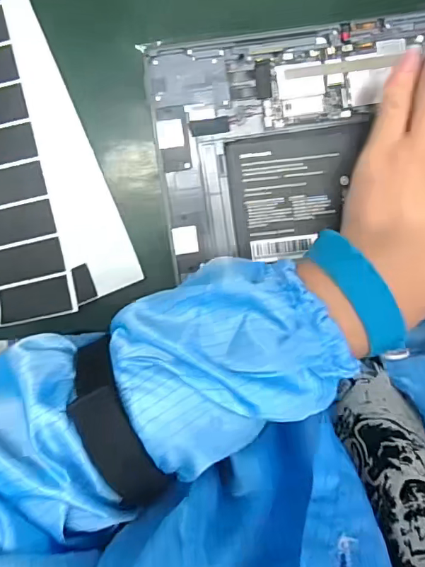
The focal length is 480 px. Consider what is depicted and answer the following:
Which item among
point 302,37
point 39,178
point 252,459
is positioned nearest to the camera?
point 252,459

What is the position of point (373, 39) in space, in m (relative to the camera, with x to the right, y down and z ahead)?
(0.103, -0.155, 0.287)

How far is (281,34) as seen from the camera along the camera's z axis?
283mm

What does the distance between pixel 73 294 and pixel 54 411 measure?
11.9cm

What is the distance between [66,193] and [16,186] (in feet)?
0.113

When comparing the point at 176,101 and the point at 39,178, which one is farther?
the point at 39,178

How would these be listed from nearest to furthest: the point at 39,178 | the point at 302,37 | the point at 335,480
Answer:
1. the point at 335,480
2. the point at 302,37
3. the point at 39,178

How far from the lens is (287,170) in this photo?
297 millimetres

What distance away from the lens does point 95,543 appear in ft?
0.757

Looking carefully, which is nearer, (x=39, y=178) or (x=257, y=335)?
(x=257, y=335)

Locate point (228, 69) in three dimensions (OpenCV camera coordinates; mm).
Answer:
(10, -135, 286)

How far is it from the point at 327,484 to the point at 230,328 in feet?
0.251

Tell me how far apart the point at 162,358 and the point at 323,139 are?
17.2cm

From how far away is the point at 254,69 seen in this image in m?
0.286

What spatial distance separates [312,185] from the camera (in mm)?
298

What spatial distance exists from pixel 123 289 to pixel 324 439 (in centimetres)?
16.1

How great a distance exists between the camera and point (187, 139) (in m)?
0.291

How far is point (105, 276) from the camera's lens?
325 mm

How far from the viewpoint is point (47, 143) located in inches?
12.29

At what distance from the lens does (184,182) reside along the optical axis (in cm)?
29.5

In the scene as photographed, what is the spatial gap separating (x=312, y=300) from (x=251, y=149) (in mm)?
115

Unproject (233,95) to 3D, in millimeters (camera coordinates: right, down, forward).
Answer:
(13, -119, 288)
